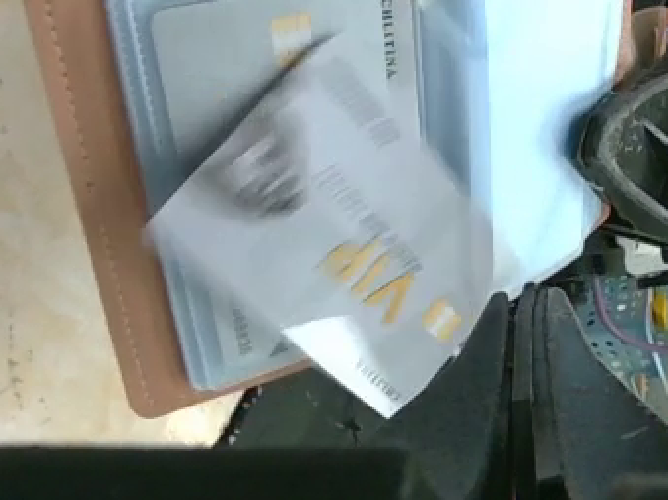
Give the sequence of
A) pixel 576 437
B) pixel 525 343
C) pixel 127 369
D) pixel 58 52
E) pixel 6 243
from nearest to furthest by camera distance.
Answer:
pixel 576 437 → pixel 525 343 → pixel 58 52 → pixel 127 369 → pixel 6 243

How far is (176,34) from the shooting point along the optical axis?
16.5cm

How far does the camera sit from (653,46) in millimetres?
275

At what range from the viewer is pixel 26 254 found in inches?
12.89

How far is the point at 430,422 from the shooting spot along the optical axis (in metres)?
0.090

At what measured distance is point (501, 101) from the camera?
0.208 metres

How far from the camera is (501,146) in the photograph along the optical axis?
21.4cm

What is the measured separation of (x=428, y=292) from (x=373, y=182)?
0.034 m

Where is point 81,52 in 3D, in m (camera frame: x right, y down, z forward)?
(-0.043, -0.035, 0.161)

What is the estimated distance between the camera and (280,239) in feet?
0.617

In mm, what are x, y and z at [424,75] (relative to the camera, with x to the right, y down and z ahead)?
(21, -41, 198)

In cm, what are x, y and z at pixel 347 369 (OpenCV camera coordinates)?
(0.4, 2.8, 20.8)

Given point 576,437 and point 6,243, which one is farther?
point 6,243

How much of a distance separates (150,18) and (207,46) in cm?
1.2

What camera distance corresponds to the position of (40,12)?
156 millimetres

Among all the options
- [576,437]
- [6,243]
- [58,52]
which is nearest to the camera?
[576,437]

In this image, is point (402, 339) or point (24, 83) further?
point (24, 83)

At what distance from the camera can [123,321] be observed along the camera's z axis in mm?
191

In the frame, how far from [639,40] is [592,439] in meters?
0.230

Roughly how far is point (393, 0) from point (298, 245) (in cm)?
5.7

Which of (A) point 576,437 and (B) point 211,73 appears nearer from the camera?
(A) point 576,437

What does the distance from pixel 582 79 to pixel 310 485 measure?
0.683 ft

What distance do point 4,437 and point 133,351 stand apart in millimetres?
137
